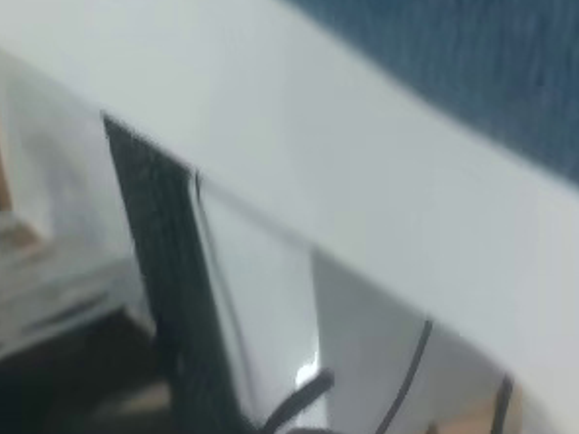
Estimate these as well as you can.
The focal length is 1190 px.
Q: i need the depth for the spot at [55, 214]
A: 142.4 centimetres
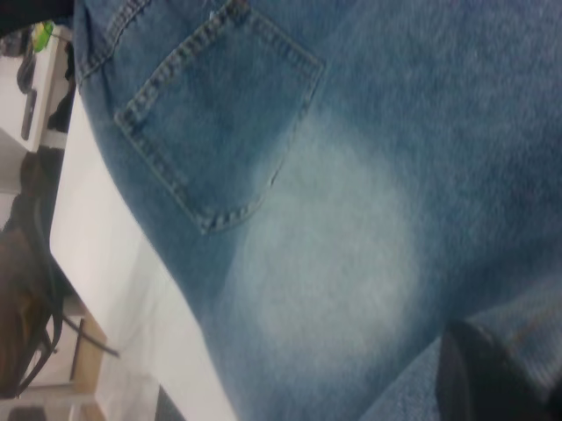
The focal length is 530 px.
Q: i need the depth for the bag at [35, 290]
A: 185.2 centimetres
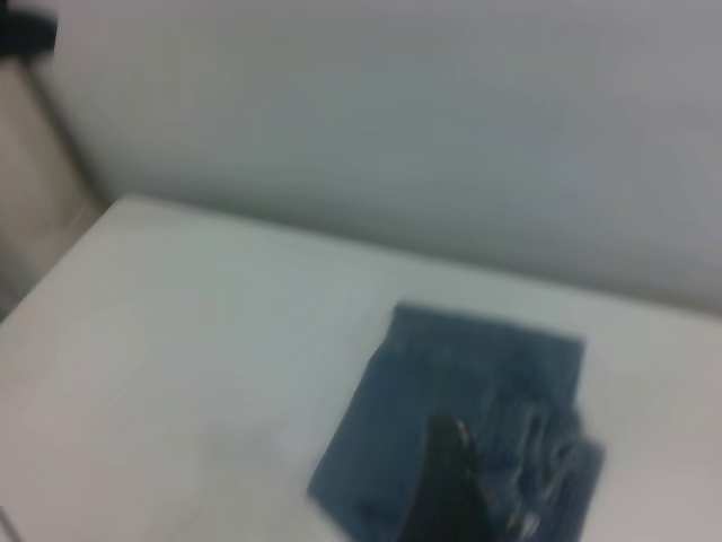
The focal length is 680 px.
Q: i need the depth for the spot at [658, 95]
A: 67.1 centimetres
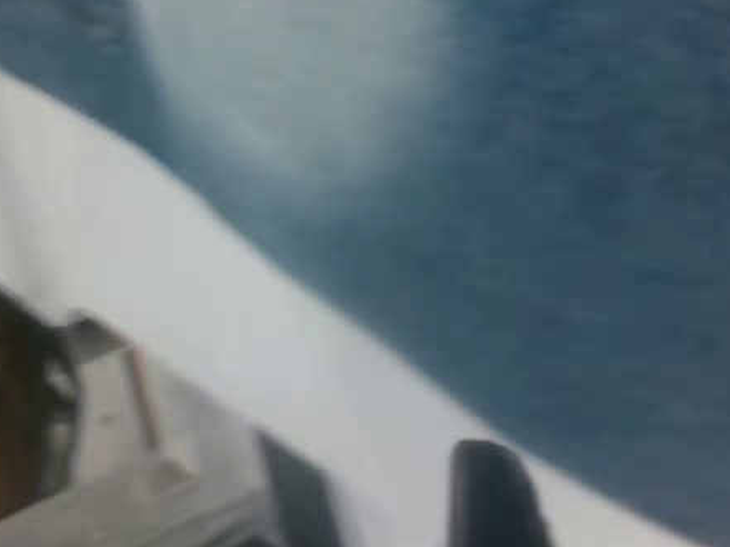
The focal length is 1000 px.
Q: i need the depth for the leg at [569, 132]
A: 16.5 centimetres
